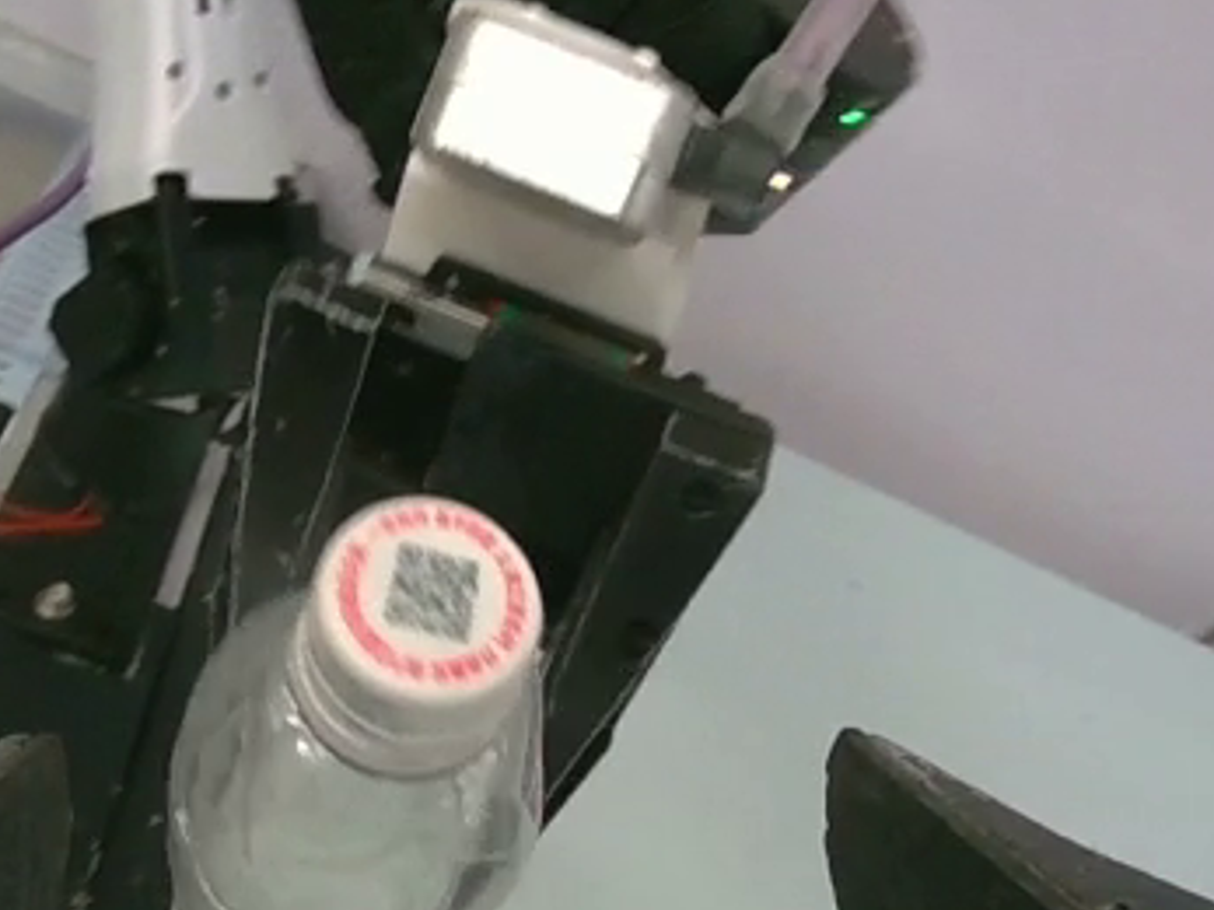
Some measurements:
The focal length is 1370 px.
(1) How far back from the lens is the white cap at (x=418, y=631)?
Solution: 16.7 cm
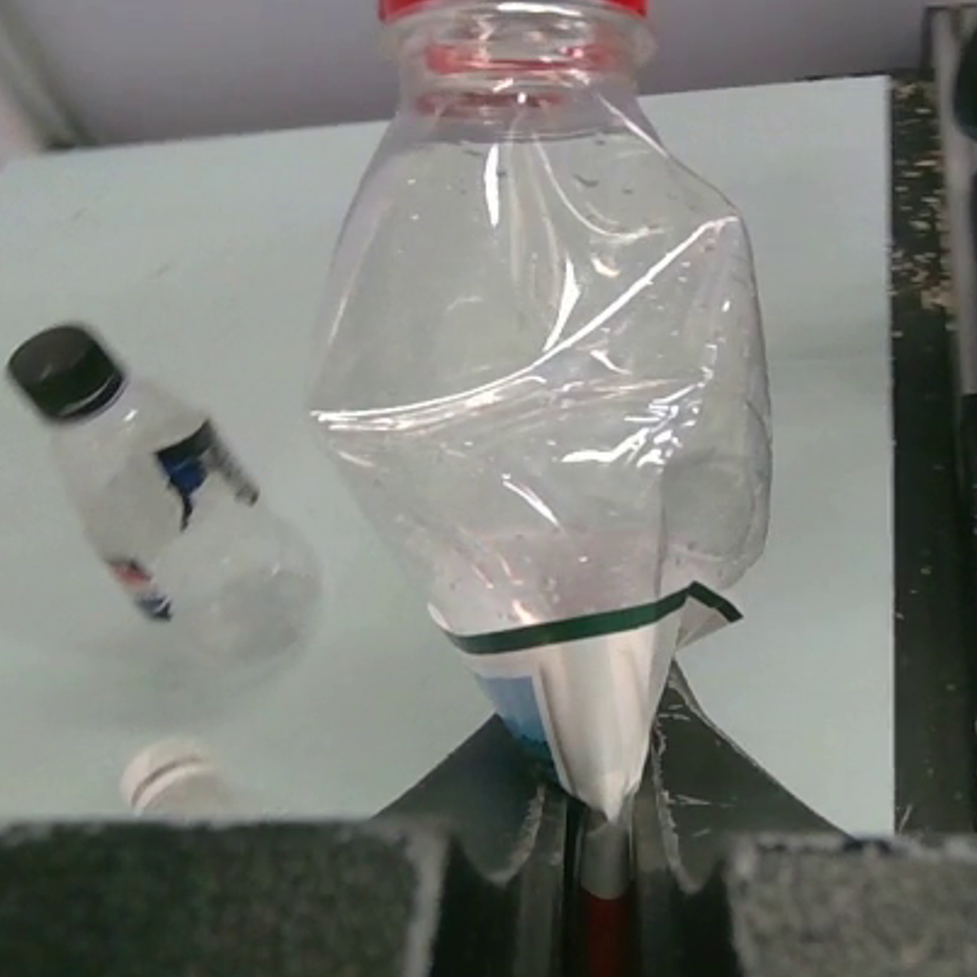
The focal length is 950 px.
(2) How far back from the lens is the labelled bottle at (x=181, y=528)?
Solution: 33.6 cm
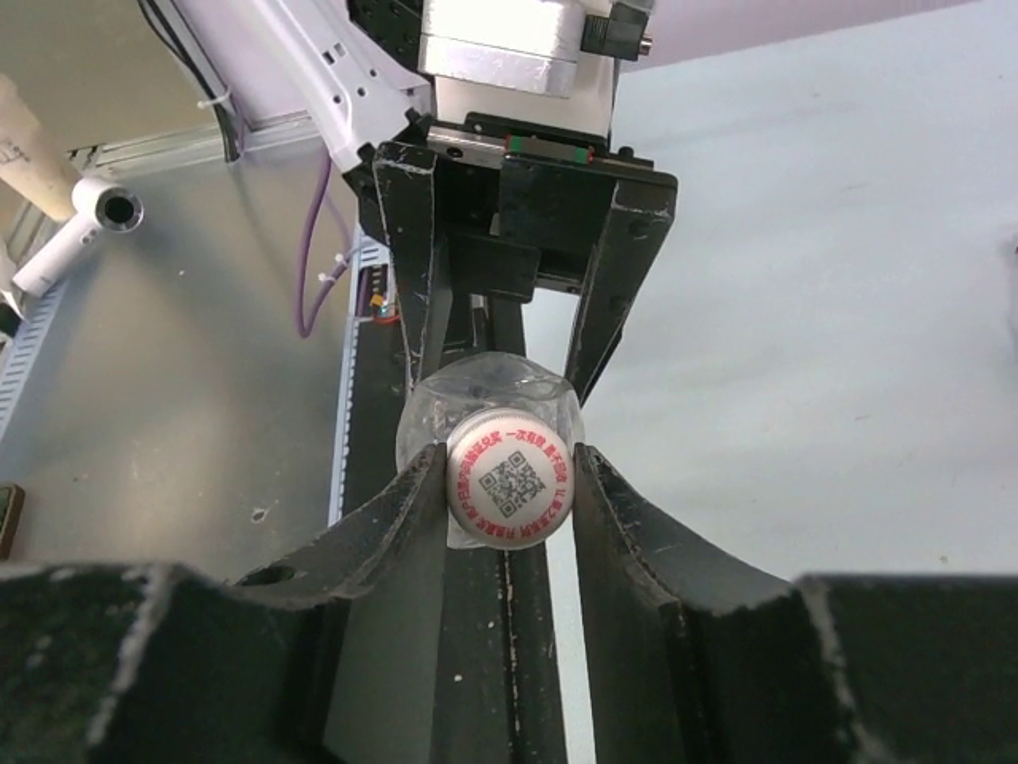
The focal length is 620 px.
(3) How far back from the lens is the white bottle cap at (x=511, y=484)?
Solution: 13.0 cm
